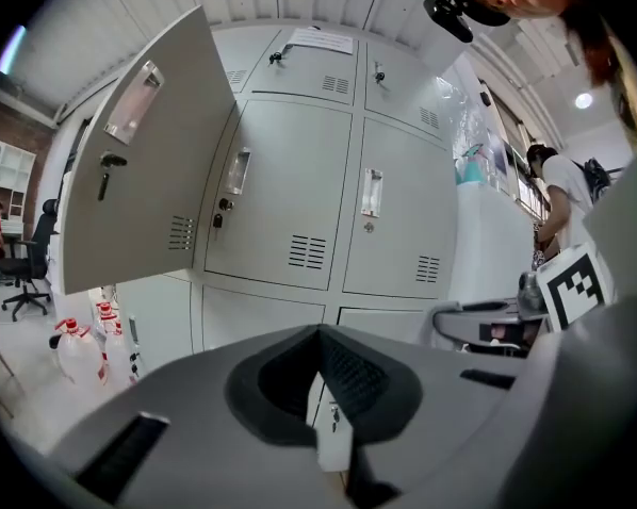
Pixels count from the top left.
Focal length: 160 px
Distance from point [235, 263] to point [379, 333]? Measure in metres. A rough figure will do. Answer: Close to 0.33 metres.
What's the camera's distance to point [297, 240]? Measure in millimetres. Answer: Somewhere near 308 millimetres.
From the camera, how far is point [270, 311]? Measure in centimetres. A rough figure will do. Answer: It's roughly 31 centimetres from the lens.
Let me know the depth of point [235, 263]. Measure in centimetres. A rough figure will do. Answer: Somewhere near 30 centimetres.
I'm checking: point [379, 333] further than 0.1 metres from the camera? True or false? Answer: true
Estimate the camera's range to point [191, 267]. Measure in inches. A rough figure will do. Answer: Around 11 inches.
